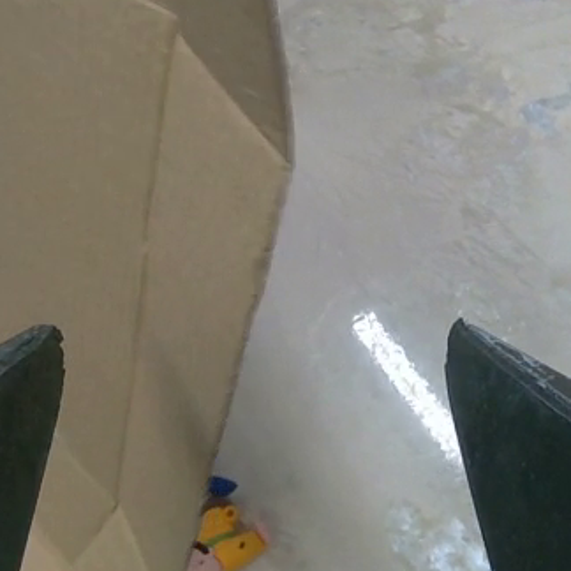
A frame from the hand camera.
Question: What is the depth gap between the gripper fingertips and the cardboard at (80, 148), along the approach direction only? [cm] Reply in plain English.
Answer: Looking down the gripper's axis, the fingertips are behind the cardboard at (80, 148) by 6.3 cm.

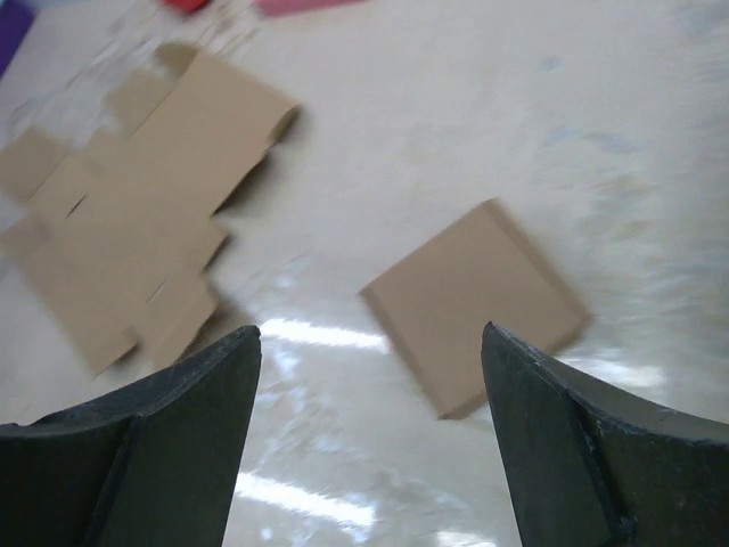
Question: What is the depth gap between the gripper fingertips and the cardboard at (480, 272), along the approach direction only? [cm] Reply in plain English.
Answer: Looking down the gripper's axis, the fingertips are behind the cardboard at (480, 272) by 10.5 cm.

